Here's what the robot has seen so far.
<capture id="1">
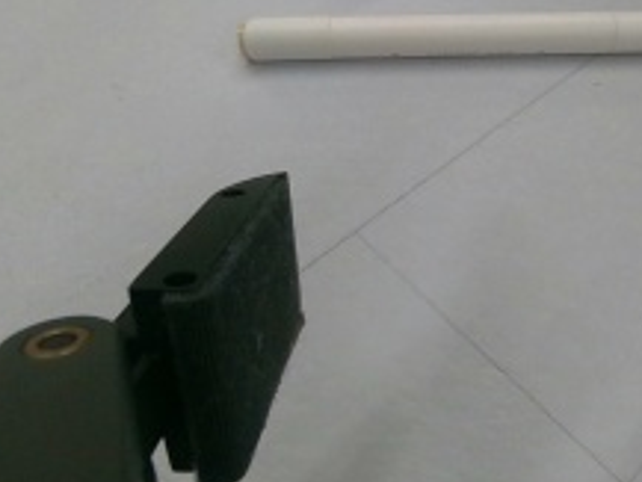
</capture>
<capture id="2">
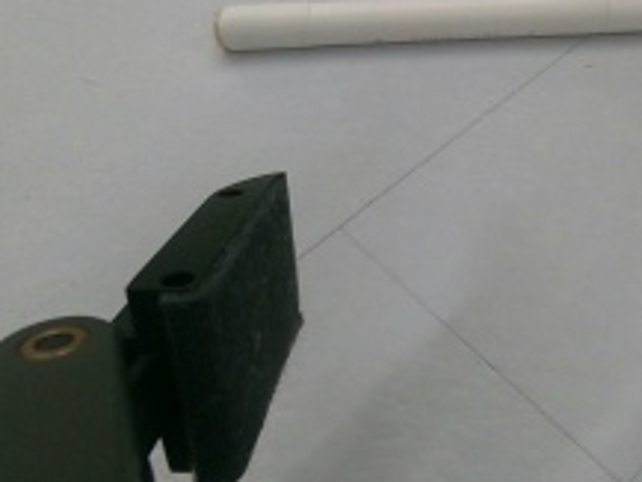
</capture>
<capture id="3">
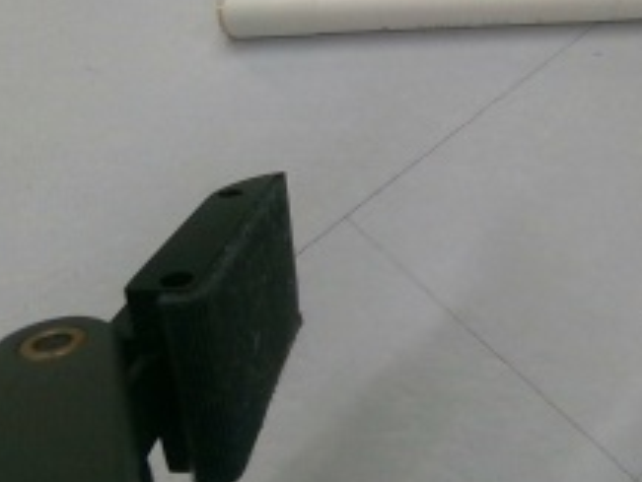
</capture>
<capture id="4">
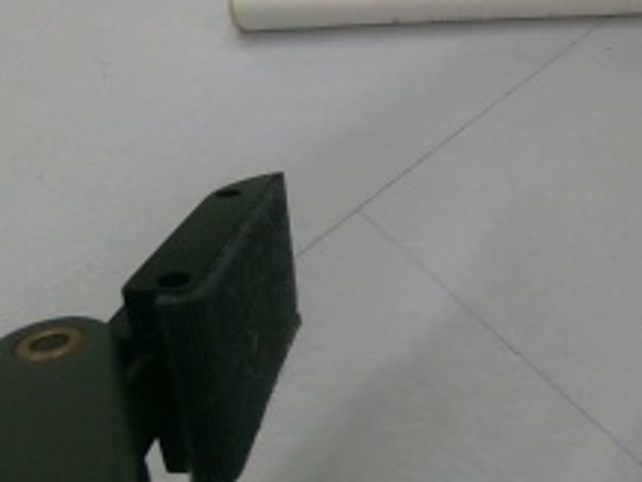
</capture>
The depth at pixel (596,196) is 0.158 metres.
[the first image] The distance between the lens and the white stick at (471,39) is 0.201 metres.
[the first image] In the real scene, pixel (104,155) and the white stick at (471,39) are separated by 0.114 metres, point to point.
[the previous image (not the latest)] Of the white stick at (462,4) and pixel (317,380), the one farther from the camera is the white stick at (462,4).
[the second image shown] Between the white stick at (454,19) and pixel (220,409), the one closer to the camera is pixel (220,409).
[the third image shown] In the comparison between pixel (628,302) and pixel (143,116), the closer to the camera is pixel (628,302).
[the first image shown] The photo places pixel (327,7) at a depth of 0.225 metres.
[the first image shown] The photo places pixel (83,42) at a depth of 0.225 metres.
